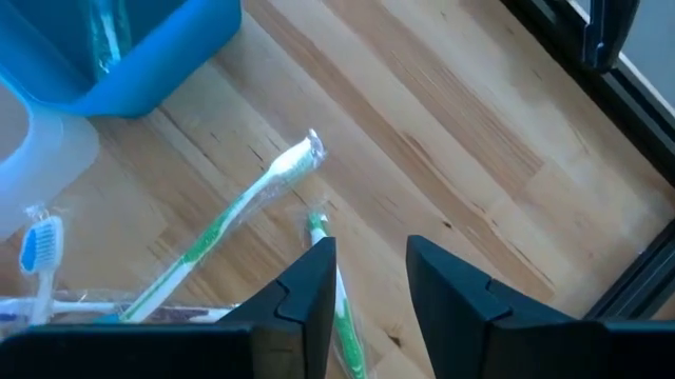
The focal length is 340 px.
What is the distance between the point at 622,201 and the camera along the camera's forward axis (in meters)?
0.251

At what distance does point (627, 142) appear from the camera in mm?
251

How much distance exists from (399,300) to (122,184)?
20.5 cm

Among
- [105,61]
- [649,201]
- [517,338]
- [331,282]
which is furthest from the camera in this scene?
[649,201]

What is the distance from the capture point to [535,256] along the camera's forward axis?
248mm

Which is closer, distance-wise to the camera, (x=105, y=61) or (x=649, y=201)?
(x=105, y=61)

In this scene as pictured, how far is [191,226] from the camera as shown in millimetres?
230

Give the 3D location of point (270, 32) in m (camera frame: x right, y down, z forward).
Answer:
(-0.051, -0.109, 0.235)

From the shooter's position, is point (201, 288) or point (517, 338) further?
point (201, 288)

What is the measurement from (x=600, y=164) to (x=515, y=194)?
0.228ft

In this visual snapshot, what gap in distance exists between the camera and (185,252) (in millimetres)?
228

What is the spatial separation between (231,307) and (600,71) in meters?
0.295

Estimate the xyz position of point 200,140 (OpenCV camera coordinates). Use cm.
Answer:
(-9.7, -3.3, 23.1)

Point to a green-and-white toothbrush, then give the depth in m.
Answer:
(213,233), 0.229 m

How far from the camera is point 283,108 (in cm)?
23.5

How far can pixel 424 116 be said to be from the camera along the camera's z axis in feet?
0.797

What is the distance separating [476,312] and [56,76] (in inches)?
10.08

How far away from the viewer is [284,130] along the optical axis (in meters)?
0.235
